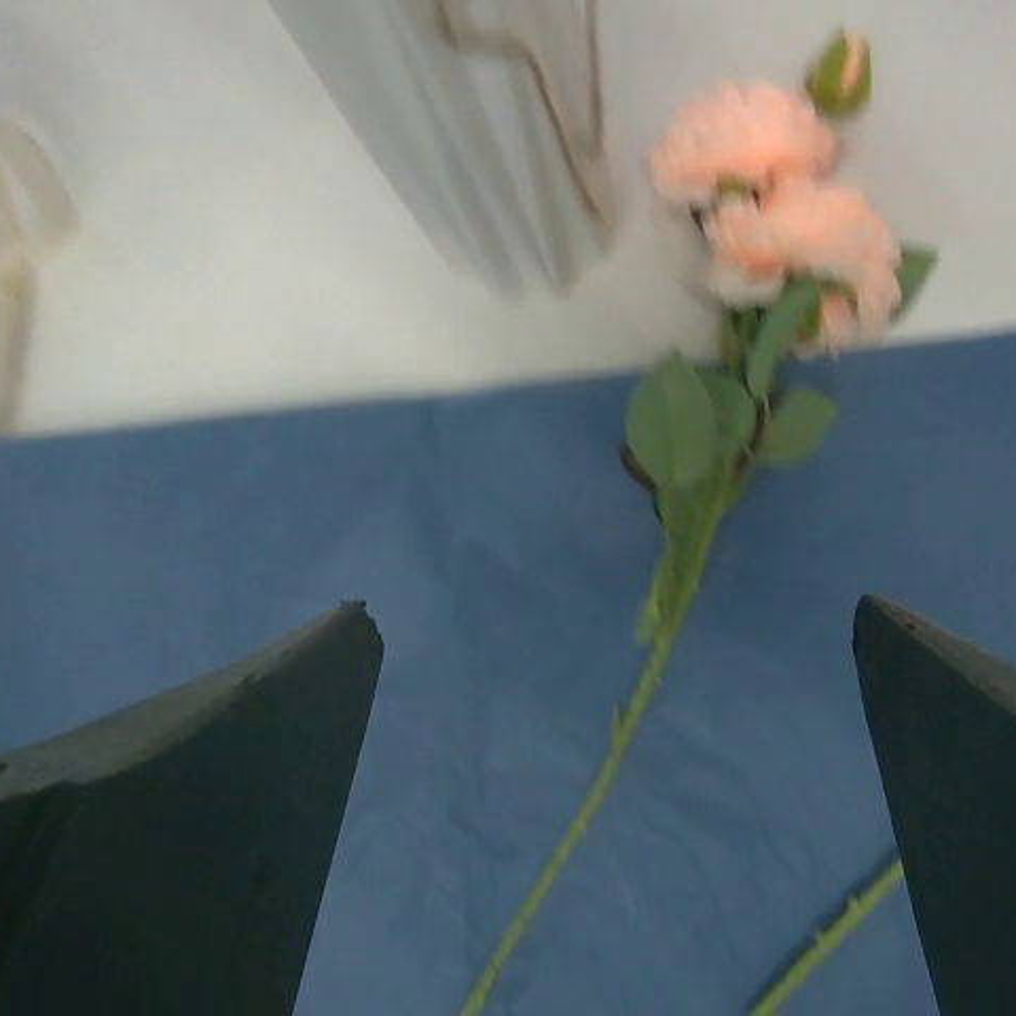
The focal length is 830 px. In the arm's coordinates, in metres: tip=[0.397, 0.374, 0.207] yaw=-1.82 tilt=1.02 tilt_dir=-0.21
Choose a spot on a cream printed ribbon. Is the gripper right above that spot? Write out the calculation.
Cream printed ribbon: at (7, 202)
Where the gripper would land: (650, 623)
Gap right in the image ~ -0.299 m
Gap up in the image ~ 0.194 m
Image right, in the arm's axes = (cos(yaw), sin(yaw)) = (cos(-1.82), sin(-1.82)) = (-0.247, -0.969)
Image up, in the arm's axes = (-sin(yaw), cos(yaw)) = (0.969, -0.247)
Move = gap right * image right + gap up * image up = -0.299 * (-0.247, -0.969) + 0.194 * (0.969, -0.247) = (0.262, 0.242) m
Goal = tip + move = (0.397, 0.374) + (0.262, 0.242) = (0.659, 0.616) m
Distance to move = sqrt(0.262**2 + 0.242**2) = 0.357 m
Lined up (within 0.02 m)? 0.357 >= 0.02, so no
